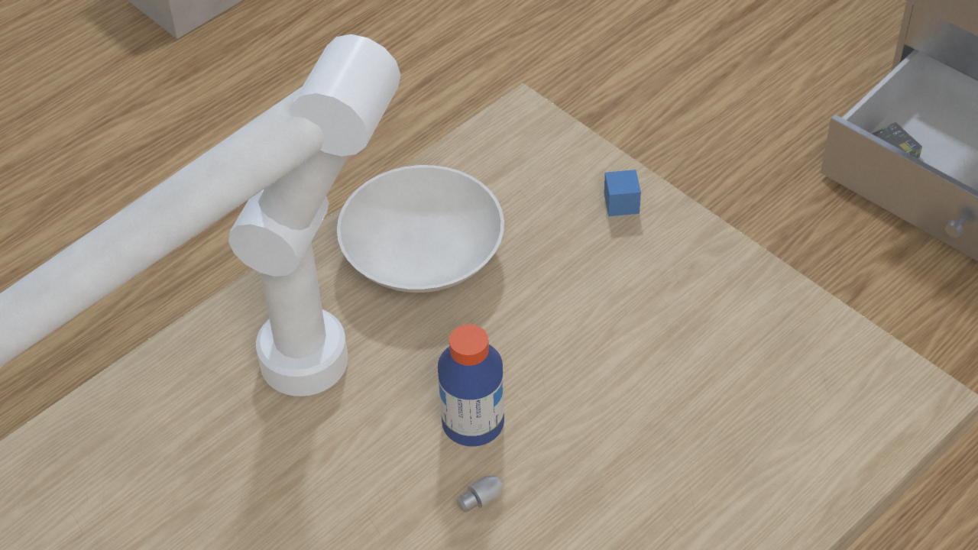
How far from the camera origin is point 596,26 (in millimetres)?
2960

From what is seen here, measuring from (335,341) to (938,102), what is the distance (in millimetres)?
1735

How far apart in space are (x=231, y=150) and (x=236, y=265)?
1519 millimetres

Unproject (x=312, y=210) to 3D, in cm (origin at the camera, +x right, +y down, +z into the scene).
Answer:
(-12.9, -4.7, 119.5)

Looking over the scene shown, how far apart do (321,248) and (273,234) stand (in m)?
0.256

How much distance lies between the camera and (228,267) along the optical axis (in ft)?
8.546

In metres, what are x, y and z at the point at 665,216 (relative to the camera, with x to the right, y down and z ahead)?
(0.159, -0.053, 1.473)

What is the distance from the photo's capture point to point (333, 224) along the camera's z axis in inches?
58.08

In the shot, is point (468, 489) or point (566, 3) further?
point (566, 3)

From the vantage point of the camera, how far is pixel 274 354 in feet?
4.386

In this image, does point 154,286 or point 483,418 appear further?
point 154,286

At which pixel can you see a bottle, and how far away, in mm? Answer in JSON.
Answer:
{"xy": [471, 387], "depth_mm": 1258}

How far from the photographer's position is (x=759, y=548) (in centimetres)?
124.8

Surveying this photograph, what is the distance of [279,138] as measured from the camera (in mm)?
1098

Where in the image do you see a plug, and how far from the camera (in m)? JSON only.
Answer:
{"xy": [480, 493], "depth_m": 1.264}

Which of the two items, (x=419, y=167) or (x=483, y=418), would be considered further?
(x=419, y=167)

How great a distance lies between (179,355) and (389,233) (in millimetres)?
217

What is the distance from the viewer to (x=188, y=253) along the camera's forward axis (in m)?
2.626

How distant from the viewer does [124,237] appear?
1124mm
